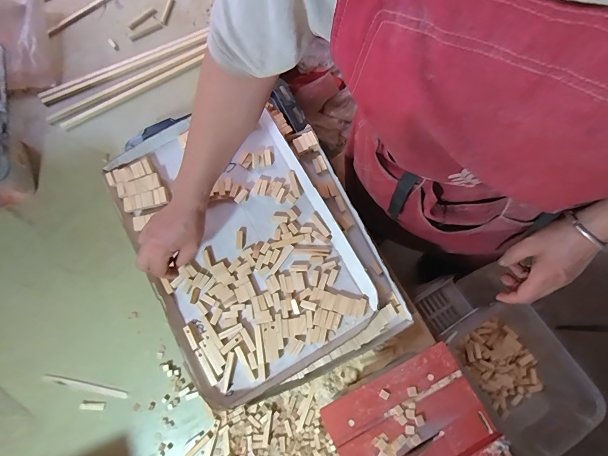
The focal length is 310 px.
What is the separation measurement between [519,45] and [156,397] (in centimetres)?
65.9

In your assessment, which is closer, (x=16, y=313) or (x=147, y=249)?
(x=147, y=249)

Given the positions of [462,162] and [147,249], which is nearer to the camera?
[462,162]

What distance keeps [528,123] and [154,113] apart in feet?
2.342

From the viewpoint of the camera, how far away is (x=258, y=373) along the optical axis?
49.7 centimetres

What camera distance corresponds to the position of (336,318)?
0.516 meters

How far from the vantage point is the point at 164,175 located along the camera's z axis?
562 millimetres

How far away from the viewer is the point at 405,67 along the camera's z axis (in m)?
0.234

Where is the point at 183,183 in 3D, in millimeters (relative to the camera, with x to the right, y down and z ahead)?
(-168, -62, 433)

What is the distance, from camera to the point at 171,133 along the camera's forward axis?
1.842 ft

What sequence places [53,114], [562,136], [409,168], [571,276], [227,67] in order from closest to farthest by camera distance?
[562,136], [409,168], [227,67], [571,276], [53,114]

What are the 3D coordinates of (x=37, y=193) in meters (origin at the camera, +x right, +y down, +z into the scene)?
(-0.531, -0.068, 0.622)

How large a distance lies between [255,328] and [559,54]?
483mm

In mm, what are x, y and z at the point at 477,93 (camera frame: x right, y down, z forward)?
(127, -98, 228)

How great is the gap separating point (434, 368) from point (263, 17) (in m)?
0.469

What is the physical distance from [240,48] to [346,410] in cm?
45.8

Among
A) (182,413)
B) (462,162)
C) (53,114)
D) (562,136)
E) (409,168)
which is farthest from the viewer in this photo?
(53,114)

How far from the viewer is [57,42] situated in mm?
731

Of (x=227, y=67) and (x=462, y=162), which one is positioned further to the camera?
(x=227, y=67)

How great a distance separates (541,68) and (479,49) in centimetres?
3.9

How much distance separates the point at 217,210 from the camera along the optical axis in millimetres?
547

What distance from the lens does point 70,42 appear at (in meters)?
0.729

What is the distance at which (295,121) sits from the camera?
63.7 cm
